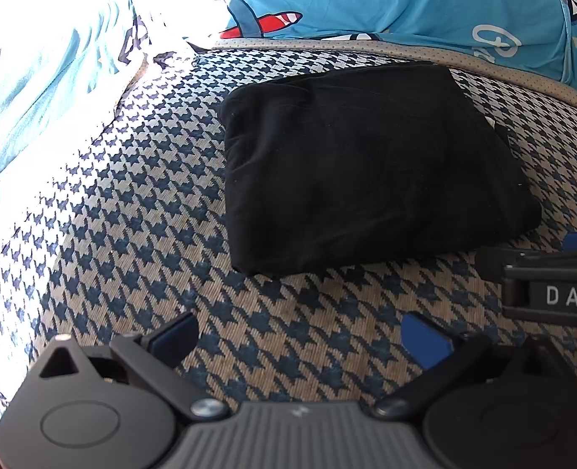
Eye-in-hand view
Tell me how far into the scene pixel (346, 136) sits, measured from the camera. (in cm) Pixel (346, 136) sits about 24 cm away.
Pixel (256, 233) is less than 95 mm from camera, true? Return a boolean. false
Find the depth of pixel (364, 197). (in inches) Roughly 8 in from the viewpoint.
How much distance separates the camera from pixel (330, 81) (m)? 0.28 m or so.
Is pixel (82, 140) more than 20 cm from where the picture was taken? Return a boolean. true
